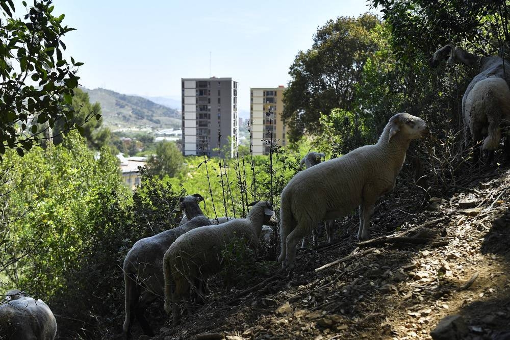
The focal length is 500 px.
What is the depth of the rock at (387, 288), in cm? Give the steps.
Opposite edges: (379, 290), (396, 287)
True span ≈ 16.5 cm
Span in the image = √((396 − 379)² + (290 − 287)²) = 17 px
Distance from the camera = focal length × true span ÷ span in the image = 500 × 16.5 ÷ 17 = 485.3 cm
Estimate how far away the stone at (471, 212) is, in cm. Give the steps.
Opposite edges: (459, 213), (482, 209)
True span ≈ 27.2 cm
Span in the image = √((482 − 459)² + (213 − 209)²) = 23 px
Distance from the camera = focal length × true span ÷ span in the image = 500 × 27.2 ÷ 23 = 591.3 cm
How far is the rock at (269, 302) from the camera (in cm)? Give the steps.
Opposite edges: (261, 301), (276, 303)
True span ≈ 15.2 cm
Span in the image = √((276 − 261)² + (303 − 301)²) = 15 px
Distance from the camera = focal length × true span ÷ span in the image = 500 × 15.2 ÷ 15 = 506.7 cm
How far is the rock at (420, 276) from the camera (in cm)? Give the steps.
Opposite edges: (413, 275), (428, 275)
True span ≈ 14.3 cm
Span in the image = 428 − 413 = 15 px
Distance from the camera = focal length × true span ÷ span in the image = 500 × 14.3 ÷ 15 = 476.7 cm
